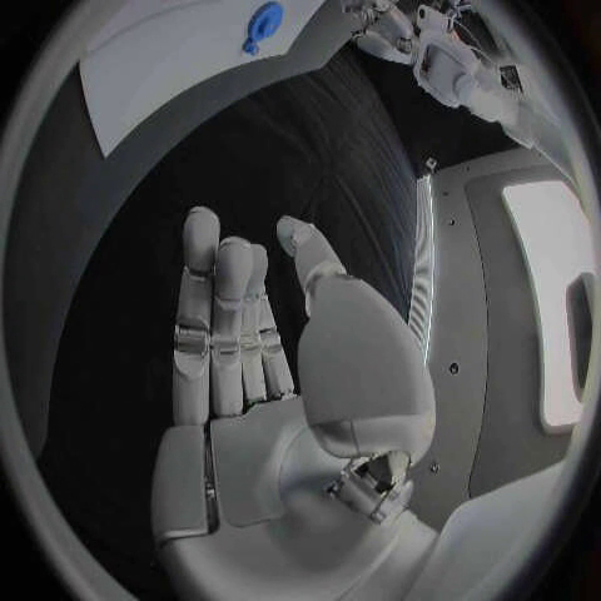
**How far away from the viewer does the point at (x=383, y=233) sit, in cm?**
112.1

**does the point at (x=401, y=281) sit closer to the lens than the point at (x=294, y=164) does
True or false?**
false

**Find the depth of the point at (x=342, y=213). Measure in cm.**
86.8

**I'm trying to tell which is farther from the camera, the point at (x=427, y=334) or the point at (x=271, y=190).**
point at (x=427, y=334)

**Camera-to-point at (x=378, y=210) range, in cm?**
110.2

